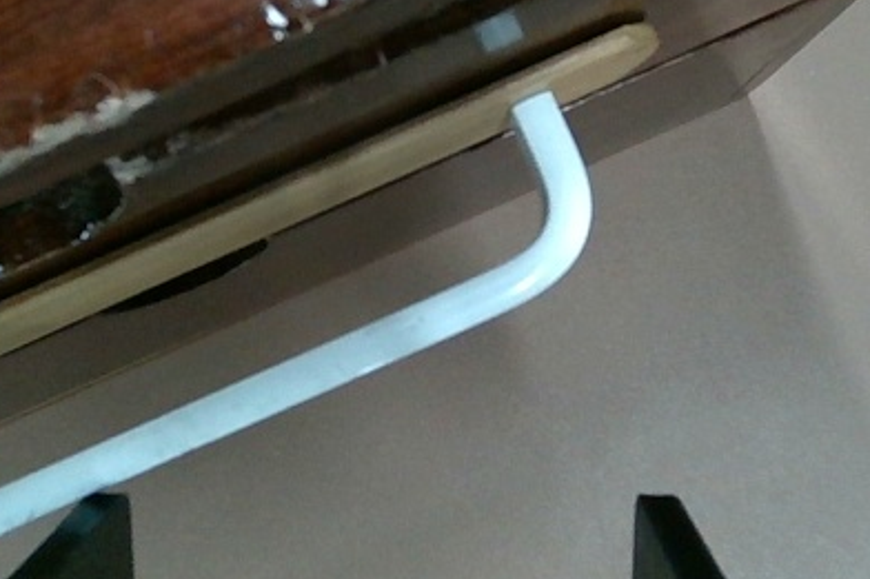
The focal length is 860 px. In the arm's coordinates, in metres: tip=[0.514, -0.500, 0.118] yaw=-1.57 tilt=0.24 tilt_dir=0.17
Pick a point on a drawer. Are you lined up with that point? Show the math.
Drawer: pixel (276, 196)
Going straight down, the gripper lands at: (422, 454)
Gap right in the image ≈ -0.012 m
Gap up in the image ≈ 0.062 m
Image right, in the arm's axes = (cos(yaw), sin(yaw)) = (cos(-1.57), sin(-1.57)) = (0.001, -1.000)
Image up, in the arm's axes = (-sin(yaw), cos(yaw)) = (1.000, 0.001)
Move = gap right × image right + gap up × image up = -0.012 × (0.001, -1.000) + 0.062 × (1.000, 0.001) = (0.062, 0.012) m
New position = tip + move = (0.514, -0.500) + (0.062, 0.012) = (0.576, -0.488) m
Length of the move = √(0.062² + 0.012²) = 0.063 m
Lined up (within 0.02 m)? 0.063 ≥ 0.02, so no
